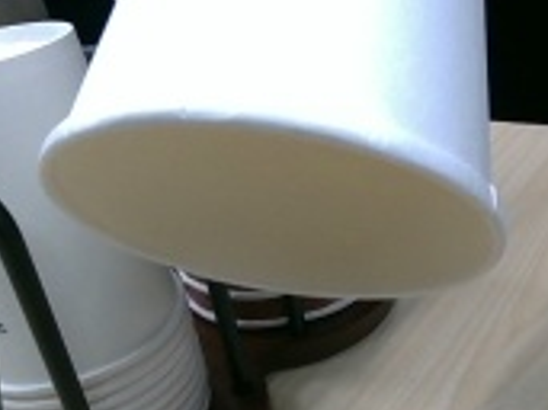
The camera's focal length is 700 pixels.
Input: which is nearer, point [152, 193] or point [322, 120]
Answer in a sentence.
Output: Checking point [152, 193] against point [322, 120], the one with less depth is point [322, 120].
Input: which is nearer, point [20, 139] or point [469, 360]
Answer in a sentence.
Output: Checking point [20, 139] against point [469, 360], the one with less depth is point [20, 139].
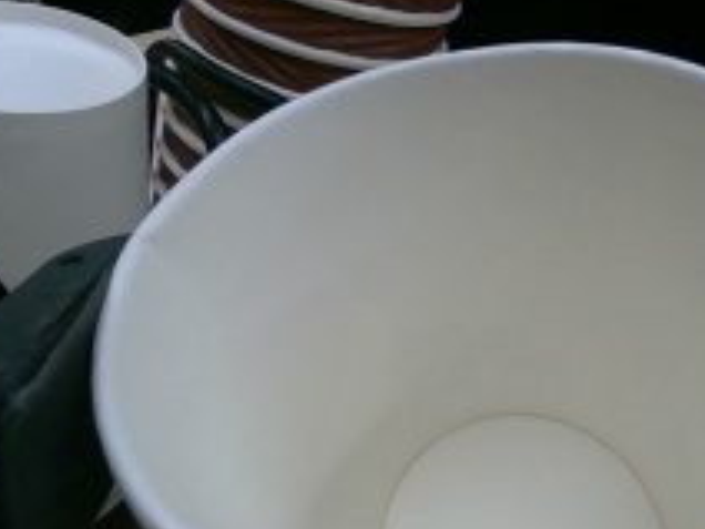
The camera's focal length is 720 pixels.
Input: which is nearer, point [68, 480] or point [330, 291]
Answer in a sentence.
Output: Checking point [68, 480] against point [330, 291], the one with less depth is point [68, 480].
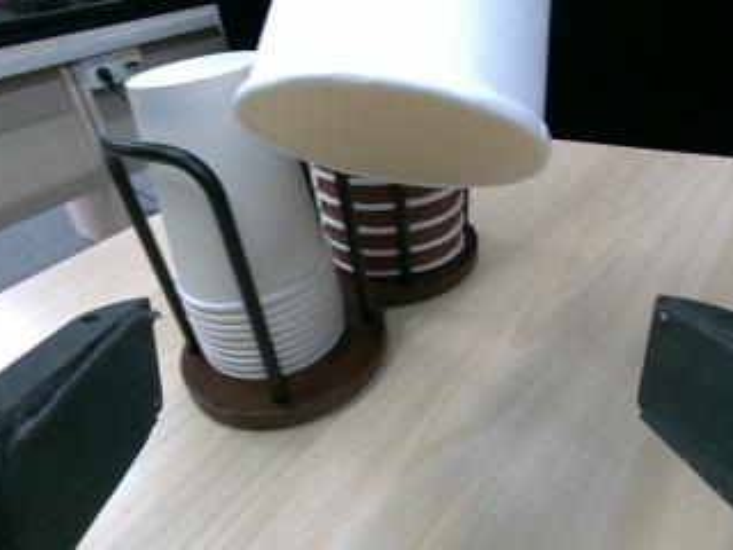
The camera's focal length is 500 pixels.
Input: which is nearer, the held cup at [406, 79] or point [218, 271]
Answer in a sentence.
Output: Checking the held cup at [406, 79] against point [218, 271], the one with less depth is the held cup at [406, 79].
